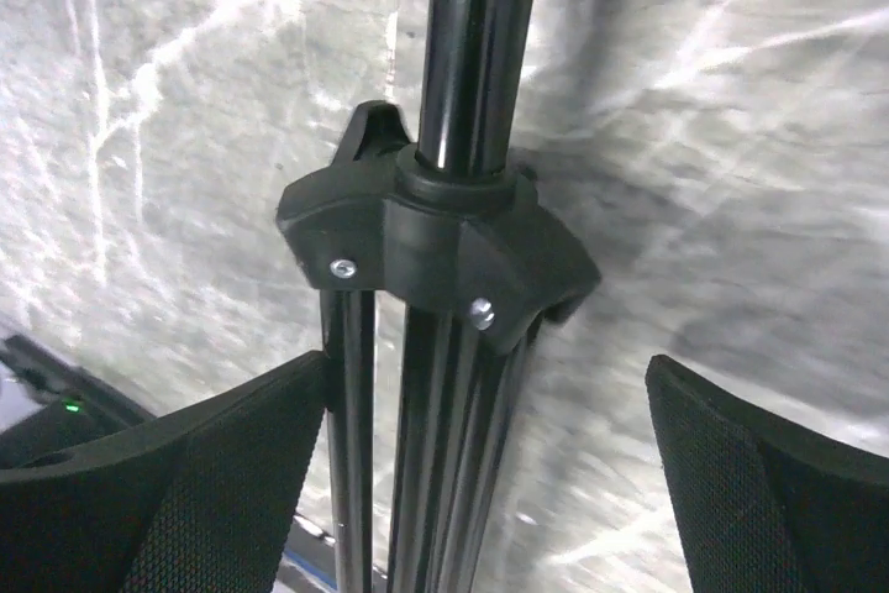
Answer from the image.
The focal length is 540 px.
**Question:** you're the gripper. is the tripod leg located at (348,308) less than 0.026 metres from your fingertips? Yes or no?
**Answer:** no

